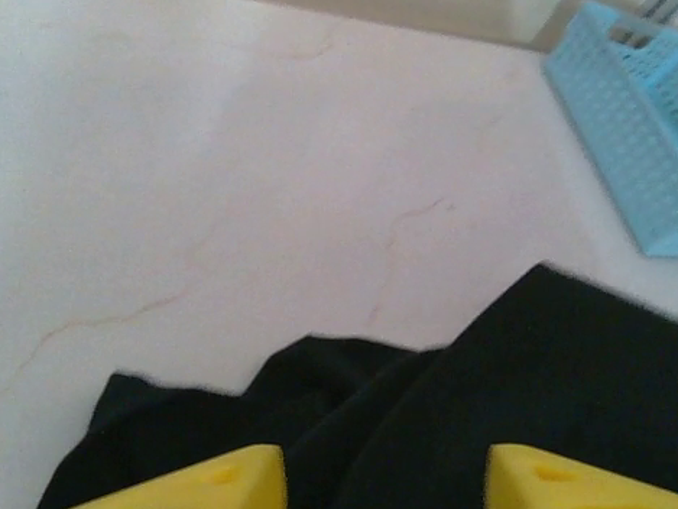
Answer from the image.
(1) So how far away from us is the point at (220, 340) in this picture in millimeters?
Solution: 323mm.
(2) depth of the point at (299, 389)
Report lengths in millimeters.
Solution: 312mm.
(3) how far away is the point at (143, 159) from the camera in this shot
Report lengths in millimeters.
Solution: 367mm.
(4) Of the point at (262, 314) and the point at (600, 138), which sits deeper in the scene?
Solution: The point at (600, 138).
